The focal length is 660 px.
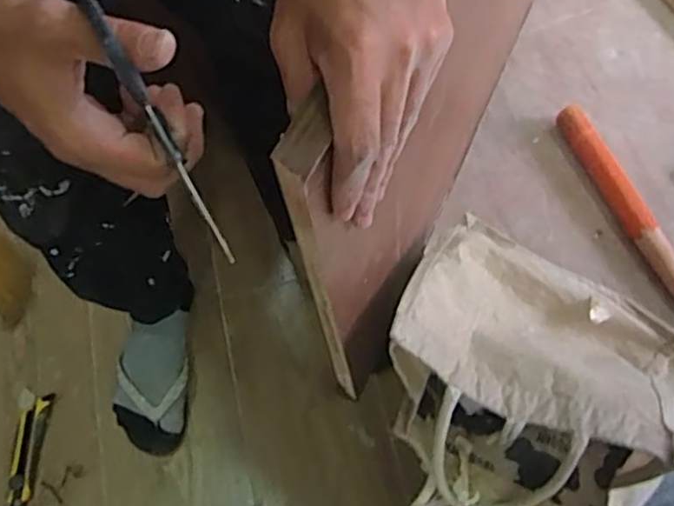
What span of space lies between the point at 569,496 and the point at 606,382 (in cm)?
10.5

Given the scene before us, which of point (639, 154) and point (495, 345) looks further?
point (639, 154)

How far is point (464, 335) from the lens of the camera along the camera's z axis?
0.488 meters

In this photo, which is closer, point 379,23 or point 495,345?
point 379,23

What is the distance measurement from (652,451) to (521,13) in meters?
0.529

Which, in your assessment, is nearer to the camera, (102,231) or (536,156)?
(536,156)

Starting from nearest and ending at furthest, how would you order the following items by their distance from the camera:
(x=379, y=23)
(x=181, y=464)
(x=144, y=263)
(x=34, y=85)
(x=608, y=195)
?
1. (x=379, y=23)
2. (x=34, y=85)
3. (x=608, y=195)
4. (x=144, y=263)
5. (x=181, y=464)

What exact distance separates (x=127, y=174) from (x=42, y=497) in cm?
76.4

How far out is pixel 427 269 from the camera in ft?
1.644

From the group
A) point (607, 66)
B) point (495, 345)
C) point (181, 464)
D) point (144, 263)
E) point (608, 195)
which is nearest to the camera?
point (495, 345)

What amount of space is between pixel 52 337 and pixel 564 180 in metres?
0.804

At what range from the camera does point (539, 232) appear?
0.650 metres

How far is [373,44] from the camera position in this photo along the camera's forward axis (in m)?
0.301

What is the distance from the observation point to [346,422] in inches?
37.77

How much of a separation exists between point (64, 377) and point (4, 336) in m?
0.131

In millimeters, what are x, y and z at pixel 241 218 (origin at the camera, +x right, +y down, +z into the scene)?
(-153, -55, 1091)

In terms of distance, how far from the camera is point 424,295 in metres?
0.482

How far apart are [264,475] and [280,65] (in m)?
0.734

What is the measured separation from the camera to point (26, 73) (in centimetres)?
33.2

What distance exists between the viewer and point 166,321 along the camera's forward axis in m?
0.977

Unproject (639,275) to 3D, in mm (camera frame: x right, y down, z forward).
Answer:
(293, 22, 622)

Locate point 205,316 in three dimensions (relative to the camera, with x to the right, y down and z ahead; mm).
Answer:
(-202, 99, 1048)

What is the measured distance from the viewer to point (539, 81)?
2.427ft
